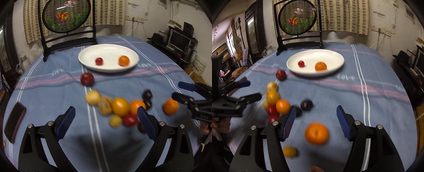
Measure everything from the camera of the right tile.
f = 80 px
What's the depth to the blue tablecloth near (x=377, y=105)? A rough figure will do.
approx. 17 centimetres
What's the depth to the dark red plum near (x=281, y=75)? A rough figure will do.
approx. 29 centimetres
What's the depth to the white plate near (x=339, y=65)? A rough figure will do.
approx. 29 centimetres
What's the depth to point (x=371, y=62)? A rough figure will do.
approx. 34 centimetres
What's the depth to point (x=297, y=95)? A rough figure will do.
approx. 24 centimetres
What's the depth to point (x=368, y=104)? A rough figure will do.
approx. 18 centimetres
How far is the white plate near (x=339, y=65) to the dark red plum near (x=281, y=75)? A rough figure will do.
approx. 22 centimetres
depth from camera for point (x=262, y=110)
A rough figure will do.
approx. 20 centimetres
